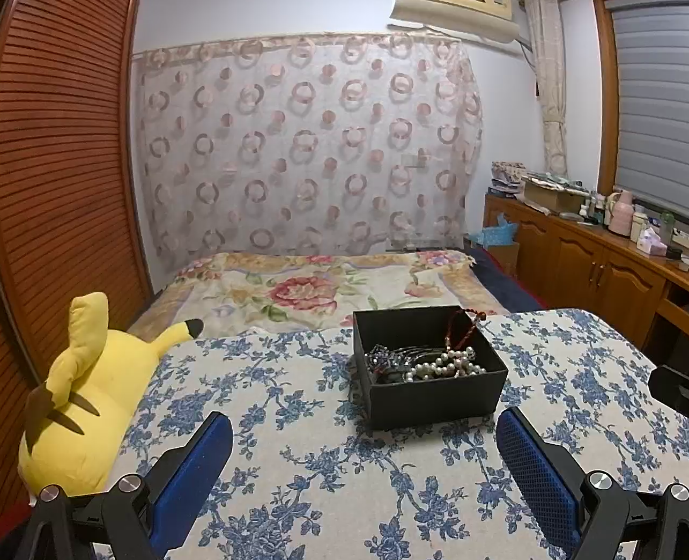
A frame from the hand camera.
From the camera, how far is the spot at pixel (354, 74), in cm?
Depth: 183.9 cm.
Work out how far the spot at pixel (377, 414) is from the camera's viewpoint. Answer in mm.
I'd say 264 mm.
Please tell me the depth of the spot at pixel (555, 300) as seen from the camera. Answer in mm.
1549 mm.
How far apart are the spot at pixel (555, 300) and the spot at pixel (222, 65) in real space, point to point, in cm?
Approximately 244.9 cm.
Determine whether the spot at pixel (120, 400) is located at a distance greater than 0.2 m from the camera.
Yes
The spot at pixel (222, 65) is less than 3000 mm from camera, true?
Yes
